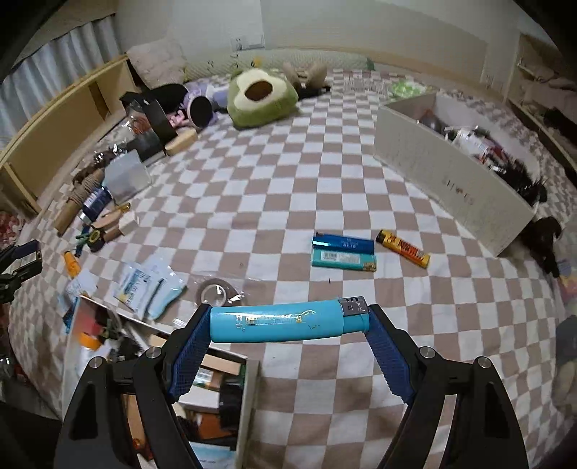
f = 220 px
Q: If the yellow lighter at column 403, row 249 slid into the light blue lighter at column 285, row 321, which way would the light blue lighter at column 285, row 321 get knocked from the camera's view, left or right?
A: Left
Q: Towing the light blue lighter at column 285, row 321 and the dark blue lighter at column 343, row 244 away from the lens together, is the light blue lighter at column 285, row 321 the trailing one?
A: Yes
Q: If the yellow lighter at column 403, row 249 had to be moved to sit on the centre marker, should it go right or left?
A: Left
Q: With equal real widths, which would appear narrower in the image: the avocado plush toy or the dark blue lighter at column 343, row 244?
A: The avocado plush toy
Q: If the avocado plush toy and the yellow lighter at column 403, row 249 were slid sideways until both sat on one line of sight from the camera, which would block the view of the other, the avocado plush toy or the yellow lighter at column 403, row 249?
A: The yellow lighter
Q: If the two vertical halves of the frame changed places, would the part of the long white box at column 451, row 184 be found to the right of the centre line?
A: No
